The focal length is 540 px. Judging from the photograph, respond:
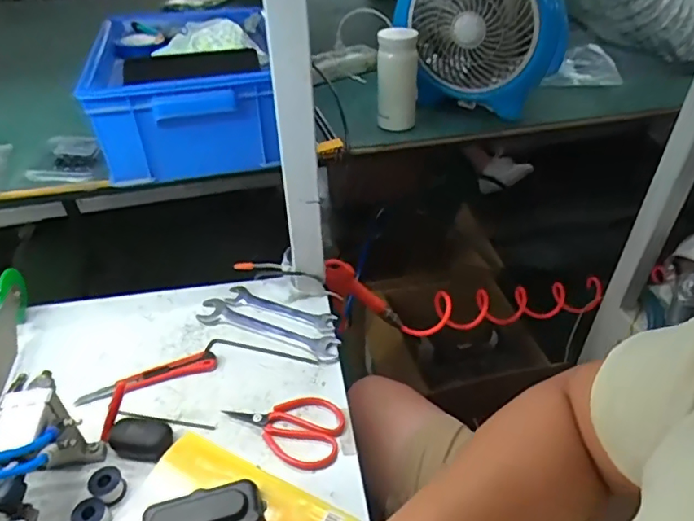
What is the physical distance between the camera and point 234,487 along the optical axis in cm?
49.4

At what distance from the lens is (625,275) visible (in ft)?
3.183

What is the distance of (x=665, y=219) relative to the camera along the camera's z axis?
888mm

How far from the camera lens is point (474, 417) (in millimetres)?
1041

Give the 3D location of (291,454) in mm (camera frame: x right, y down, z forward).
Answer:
(-57, 198, 547)

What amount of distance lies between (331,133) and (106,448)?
19.47 inches

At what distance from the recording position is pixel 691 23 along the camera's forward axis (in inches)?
36.92

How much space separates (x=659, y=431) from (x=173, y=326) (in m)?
0.559

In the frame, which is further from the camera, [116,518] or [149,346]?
[149,346]

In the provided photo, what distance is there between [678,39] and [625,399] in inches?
35.05

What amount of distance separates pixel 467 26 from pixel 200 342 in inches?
21.69

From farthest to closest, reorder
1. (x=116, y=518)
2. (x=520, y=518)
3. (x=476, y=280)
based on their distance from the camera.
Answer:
(x=476, y=280) > (x=116, y=518) > (x=520, y=518)

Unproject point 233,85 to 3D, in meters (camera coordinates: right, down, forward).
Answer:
(-0.132, -0.205, 0.624)

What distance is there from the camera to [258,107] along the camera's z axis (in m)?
0.652

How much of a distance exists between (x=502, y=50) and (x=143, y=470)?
0.701 meters

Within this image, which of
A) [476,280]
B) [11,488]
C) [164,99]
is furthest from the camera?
[476,280]

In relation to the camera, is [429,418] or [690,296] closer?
[429,418]

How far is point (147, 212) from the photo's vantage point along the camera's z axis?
173.7 cm

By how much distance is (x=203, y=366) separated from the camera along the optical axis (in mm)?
626

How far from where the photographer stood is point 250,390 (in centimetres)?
61.4

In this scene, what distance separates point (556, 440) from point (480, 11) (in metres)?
0.564

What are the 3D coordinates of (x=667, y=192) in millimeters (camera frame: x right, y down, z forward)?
(514, -109, 859)

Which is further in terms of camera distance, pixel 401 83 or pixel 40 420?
pixel 401 83
